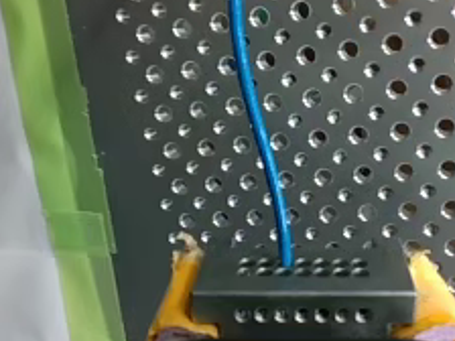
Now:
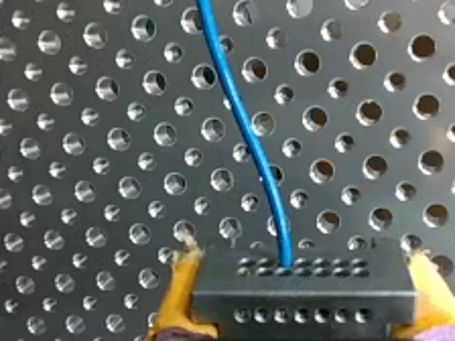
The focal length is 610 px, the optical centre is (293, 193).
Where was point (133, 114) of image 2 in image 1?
[285, 83]
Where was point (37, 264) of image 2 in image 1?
[197, 205]
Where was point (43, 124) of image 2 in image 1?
[209, 91]
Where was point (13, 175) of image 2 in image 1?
[181, 132]
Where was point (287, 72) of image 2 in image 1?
[420, 48]
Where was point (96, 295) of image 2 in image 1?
[246, 230]
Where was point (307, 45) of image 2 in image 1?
[438, 26]
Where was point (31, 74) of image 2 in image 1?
[201, 49]
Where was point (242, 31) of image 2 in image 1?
[383, 14]
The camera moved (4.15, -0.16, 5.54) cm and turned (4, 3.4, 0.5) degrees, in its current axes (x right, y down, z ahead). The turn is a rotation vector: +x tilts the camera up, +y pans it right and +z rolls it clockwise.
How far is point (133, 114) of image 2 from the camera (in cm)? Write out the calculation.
Match in image 1: (285, 83)
Lens distortion: small
With the camera's turn undone = (285, 83) rotated by (-4, -3.4, -0.5) degrees = (248, 127)
Shift in x = 248 - 133 = 115 px
Pixels from centre = 248 - 293 = -45 px
Depth = (focal length * move right - pixels from centre * move ahead) / shift = (610 * 4.15 - (-45) * 5.54) / 115 = (2531.5 - (-249.3)) / 115 = 2780.8 / 115 = 24.2 cm
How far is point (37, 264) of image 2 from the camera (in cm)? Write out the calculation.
Match in image 1: (197, 205)
Lens distortion: small
With the camera's turn undone = (197, 205) rotated by (-4, -3.4, -0.5) degrees = (159, 249)
Shift in x = 159 - 37 = 122 px
Pixels from centre = 159 - 293 = -134 px
Depth = (focal length * move right - pixels from centre * move ahead) / shift = (610 * 4.15 - (-134) * 5.54) / 122 = (2531.5 - (-742.36)) / 122 = 3273.86 / 122 = 26.8 cm
